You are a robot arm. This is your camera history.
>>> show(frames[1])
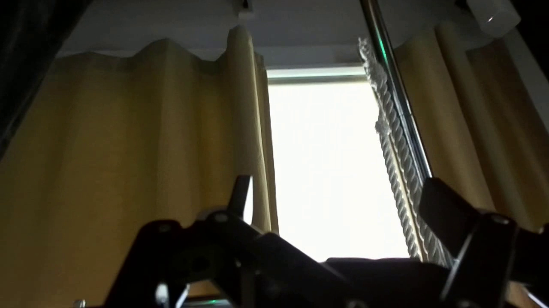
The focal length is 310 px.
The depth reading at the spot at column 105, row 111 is one hundred eleven centimetres.
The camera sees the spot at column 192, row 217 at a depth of ninety-two centimetres.
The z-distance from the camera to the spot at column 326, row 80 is one hundred thirty-four centimetres.
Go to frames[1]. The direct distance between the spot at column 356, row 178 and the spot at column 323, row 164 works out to twelve centimetres.
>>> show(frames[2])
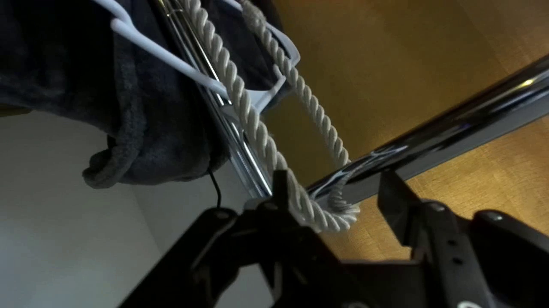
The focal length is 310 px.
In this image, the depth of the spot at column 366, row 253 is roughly eighty-one centimetres.
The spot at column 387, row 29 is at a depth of seventy-three centimetres.
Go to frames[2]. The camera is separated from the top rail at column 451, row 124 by sixteen centimetres.
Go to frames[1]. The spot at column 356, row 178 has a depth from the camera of one hundred eleven centimetres.
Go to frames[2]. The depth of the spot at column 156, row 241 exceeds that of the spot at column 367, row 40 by sixty-four centimetres.
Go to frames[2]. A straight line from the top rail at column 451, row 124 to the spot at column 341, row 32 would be sixty-eight centimetres long.
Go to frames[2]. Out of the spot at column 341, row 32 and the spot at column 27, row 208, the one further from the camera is the spot at column 27, row 208.
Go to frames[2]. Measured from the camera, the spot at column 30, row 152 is one hundred seventeen centimetres away.
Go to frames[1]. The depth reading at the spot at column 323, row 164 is one hundred twelve centimetres.
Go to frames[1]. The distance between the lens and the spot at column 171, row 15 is one hundred forty-seven centimetres.
